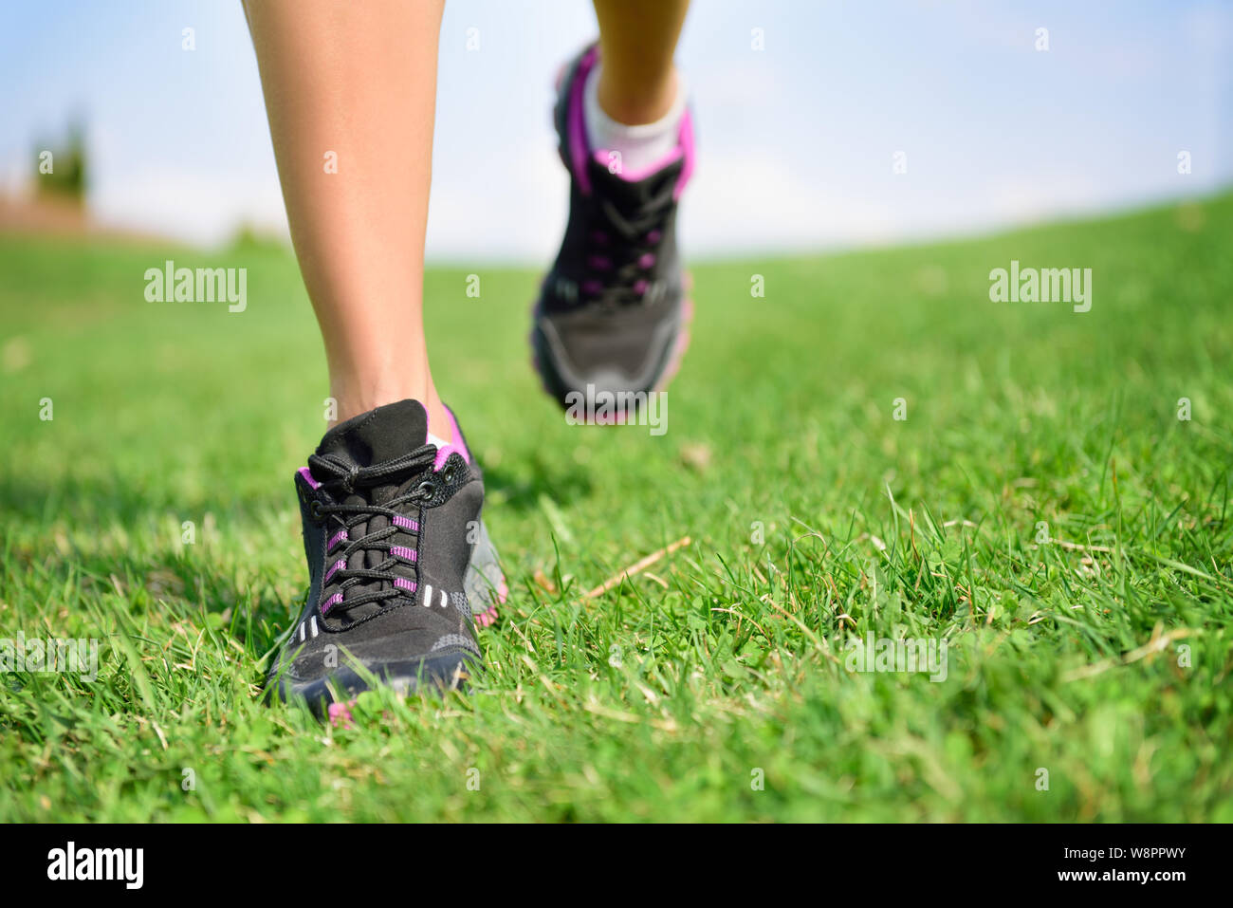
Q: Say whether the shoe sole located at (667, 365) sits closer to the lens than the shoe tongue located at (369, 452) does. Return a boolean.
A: false
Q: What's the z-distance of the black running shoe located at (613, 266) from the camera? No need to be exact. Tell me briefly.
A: Depth: 26 inches.
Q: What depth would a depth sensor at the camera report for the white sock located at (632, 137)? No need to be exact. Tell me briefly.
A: Estimated at 25 inches.
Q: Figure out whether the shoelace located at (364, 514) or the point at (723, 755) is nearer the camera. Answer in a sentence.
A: The point at (723, 755) is the nearer one.
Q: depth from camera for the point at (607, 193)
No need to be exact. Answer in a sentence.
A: It's roughly 25 inches from the lens.
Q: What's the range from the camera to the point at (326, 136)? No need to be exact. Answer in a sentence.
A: The camera is 18 inches from the point at (326, 136).
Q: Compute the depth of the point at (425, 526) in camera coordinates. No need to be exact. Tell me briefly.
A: About 19 inches from the camera.
